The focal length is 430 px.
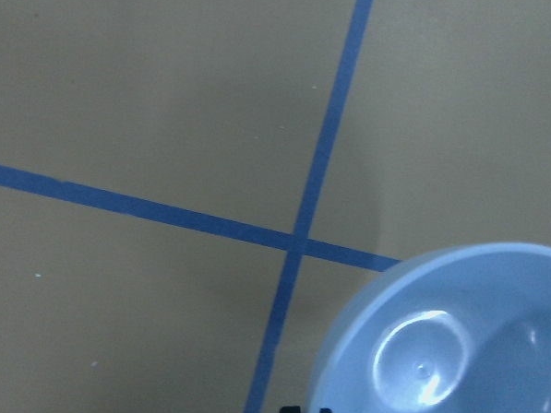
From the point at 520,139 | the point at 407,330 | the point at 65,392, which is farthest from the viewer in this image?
the point at 520,139

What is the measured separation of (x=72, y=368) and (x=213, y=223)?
10.9 cm

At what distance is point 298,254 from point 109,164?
118 mm

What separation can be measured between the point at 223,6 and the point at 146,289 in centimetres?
16.2

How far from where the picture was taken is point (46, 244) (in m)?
0.223

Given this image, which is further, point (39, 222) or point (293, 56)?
point (293, 56)

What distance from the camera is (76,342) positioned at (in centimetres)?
23.2

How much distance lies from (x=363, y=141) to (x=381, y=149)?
13 millimetres

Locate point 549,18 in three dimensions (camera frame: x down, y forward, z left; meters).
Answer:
(-0.125, 0.283, -0.183)

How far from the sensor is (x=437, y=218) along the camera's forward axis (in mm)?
272

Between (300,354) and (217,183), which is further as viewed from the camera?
(300,354)

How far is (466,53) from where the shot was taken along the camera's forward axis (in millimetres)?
270

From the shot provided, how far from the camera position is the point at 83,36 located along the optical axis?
220 mm

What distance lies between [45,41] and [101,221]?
0.096m

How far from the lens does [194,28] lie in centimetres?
23.2

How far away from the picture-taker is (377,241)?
267 millimetres

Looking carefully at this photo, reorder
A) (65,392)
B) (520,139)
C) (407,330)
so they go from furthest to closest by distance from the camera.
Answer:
(520,139)
(65,392)
(407,330)

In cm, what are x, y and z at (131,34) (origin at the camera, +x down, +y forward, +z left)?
(-9.1, 22.5, 7.6)

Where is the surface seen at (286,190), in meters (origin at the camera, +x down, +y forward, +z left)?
(-0.010, 0.252, -0.007)

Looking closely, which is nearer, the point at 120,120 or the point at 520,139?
the point at 120,120

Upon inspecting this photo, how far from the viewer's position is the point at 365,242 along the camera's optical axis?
0.265 m

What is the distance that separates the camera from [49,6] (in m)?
0.215
